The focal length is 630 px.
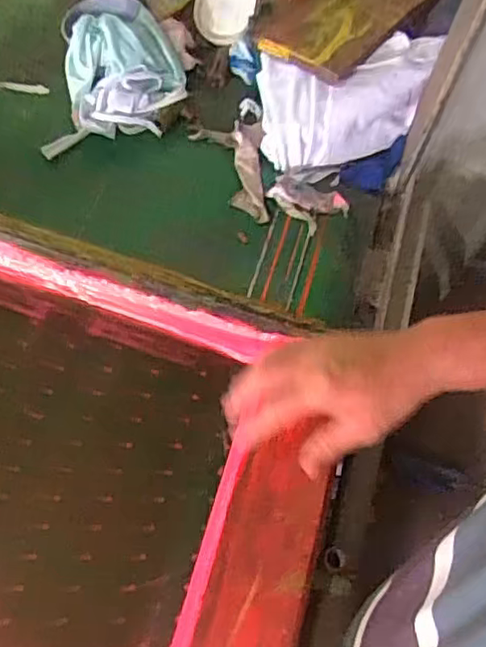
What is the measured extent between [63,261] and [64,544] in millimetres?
305

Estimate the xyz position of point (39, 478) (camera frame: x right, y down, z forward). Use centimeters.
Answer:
(-19.7, 14.9, 58.0)

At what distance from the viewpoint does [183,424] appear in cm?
63.4

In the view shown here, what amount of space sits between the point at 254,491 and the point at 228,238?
1.282 feet

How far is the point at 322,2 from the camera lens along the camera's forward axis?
93.2 cm

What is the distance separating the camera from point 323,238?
0.801m

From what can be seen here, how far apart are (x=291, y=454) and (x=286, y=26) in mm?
595

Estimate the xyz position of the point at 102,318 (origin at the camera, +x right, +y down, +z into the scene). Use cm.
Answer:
(-15.6, -0.4, 69.1)

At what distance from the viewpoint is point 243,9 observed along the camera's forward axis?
0.959 meters

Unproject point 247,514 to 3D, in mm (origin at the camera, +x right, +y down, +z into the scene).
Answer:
(4, 174, 554)

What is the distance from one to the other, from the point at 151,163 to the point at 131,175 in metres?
0.031

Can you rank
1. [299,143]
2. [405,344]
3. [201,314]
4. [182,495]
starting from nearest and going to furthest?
[405,344] < [182,495] < [201,314] < [299,143]

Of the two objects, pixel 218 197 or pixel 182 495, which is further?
pixel 218 197

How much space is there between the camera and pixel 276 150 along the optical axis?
83.5cm

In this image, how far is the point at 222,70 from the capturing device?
93.3 centimetres

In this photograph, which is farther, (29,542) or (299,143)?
(299,143)

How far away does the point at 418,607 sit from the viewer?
1.248ft

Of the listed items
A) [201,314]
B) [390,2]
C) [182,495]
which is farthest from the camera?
[390,2]

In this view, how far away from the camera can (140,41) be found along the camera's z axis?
858 mm

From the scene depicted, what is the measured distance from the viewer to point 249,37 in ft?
2.865

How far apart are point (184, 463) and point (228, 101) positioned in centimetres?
54.8

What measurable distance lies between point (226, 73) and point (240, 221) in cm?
25.9

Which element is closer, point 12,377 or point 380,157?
point 12,377
